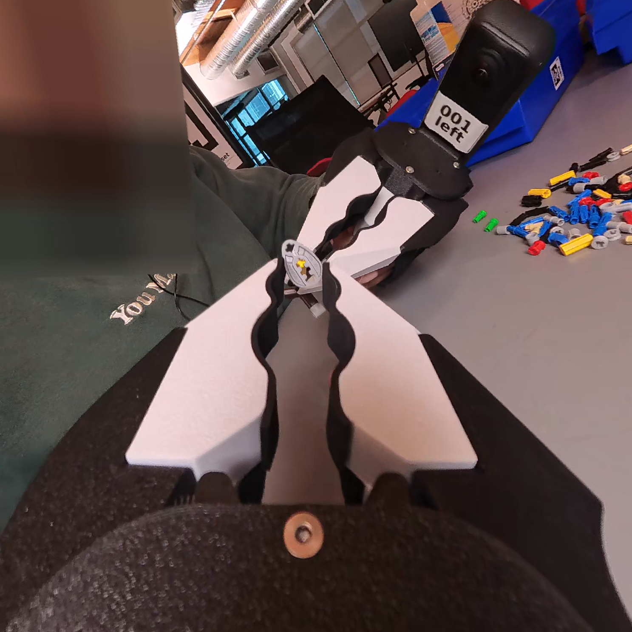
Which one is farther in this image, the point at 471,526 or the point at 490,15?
the point at 490,15

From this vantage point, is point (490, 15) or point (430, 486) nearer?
point (430, 486)

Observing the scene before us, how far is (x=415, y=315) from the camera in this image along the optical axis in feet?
0.88

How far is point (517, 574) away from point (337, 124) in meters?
1.48

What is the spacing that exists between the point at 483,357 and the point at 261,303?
0.15 metres

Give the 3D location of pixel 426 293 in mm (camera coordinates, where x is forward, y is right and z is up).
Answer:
(283, 90, 20)

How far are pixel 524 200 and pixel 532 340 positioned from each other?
0.16 m

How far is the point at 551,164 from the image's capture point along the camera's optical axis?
1.052 feet

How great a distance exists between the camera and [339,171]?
0.689 feet

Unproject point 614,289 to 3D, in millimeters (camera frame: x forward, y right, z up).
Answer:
(182, 155, 15)

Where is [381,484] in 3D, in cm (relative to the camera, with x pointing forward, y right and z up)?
(6.1, 1.1, -2.9)

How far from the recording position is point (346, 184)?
0.21m

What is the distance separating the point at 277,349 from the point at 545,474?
1.046 feet

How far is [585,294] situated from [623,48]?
15.87 inches

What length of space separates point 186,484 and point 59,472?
0.02 meters

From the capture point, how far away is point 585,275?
20.0 cm

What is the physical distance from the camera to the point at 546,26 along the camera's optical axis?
164 mm

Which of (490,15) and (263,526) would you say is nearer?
(263,526)

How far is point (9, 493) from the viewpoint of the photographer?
0.769 ft

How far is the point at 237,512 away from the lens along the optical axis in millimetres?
54

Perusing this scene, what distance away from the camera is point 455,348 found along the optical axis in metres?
0.22
